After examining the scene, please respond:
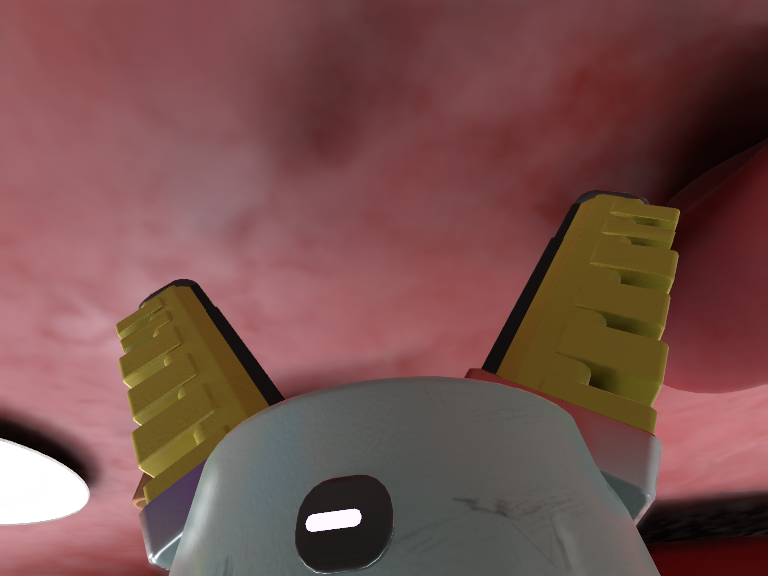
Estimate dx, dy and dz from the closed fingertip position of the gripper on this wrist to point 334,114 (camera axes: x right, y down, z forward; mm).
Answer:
(-18, -60, 16)

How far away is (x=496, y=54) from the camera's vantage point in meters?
0.125

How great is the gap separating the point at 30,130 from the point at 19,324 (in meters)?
0.115

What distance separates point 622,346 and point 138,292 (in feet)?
0.665

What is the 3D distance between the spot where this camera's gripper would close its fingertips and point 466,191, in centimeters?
6.6

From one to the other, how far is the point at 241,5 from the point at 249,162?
5.0cm

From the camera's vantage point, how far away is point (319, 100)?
0.429 ft

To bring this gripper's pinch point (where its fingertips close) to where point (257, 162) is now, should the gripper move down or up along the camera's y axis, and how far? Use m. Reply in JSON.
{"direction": "up", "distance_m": 0.046}

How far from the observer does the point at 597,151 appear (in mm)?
150

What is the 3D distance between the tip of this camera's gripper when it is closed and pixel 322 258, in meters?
0.065

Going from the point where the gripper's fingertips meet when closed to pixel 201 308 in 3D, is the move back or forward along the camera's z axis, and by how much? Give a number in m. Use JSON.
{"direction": "back", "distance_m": 0.017}

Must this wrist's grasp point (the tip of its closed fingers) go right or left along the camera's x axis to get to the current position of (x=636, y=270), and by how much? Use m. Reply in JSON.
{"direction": "right", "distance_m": 0.051}

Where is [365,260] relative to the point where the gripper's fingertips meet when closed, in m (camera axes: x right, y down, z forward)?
(-0.009, -0.010, 0.060)

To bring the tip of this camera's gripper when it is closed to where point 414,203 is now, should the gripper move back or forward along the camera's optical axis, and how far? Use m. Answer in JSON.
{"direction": "forward", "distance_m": 0.042}

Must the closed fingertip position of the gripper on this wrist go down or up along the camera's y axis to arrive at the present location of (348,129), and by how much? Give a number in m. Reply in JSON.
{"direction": "up", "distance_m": 0.056}

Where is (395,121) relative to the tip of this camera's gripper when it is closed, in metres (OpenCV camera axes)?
(0.004, -0.059, 0.019)

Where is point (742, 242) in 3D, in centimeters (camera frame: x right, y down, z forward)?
(10.6, -1.3, 10.7)

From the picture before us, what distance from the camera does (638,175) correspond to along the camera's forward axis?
0.520 feet

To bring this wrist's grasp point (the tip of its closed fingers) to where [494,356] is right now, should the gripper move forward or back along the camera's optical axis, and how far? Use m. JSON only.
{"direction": "back", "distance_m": 0.049}

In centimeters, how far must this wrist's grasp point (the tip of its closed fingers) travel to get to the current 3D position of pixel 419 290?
7.8
